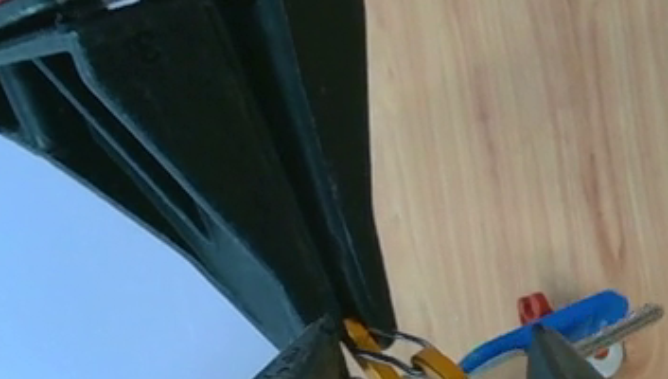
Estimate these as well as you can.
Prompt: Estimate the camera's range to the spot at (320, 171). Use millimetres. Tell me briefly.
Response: Relative to the camera, the spot at (320, 171) sits at a depth of 152 millimetres.

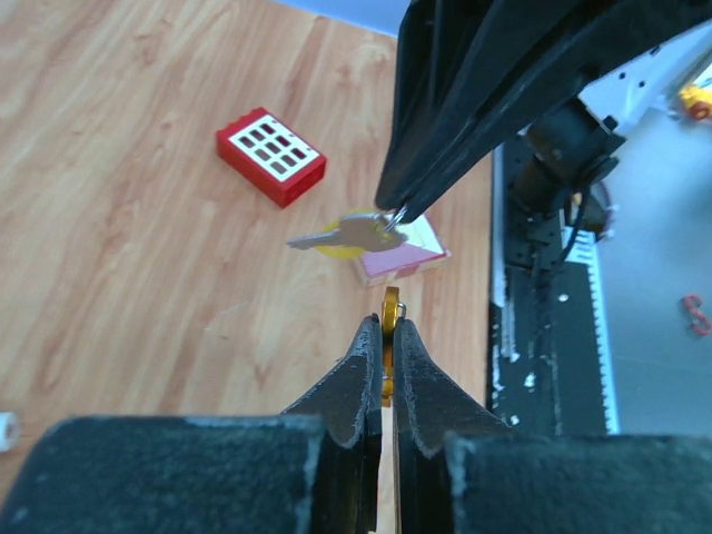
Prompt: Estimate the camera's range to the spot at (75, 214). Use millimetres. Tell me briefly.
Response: Relative to the camera, the spot at (75, 214) sits at a depth of 460 millimetres.

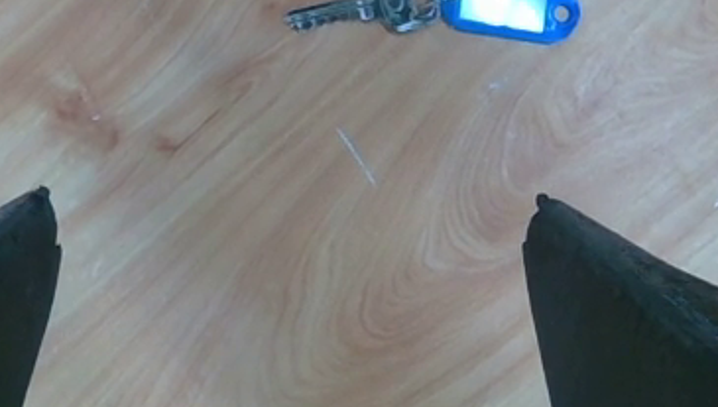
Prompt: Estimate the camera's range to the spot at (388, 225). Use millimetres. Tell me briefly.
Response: Relative to the camera, the spot at (388, 225) sits at a depth of 300 millimetres.

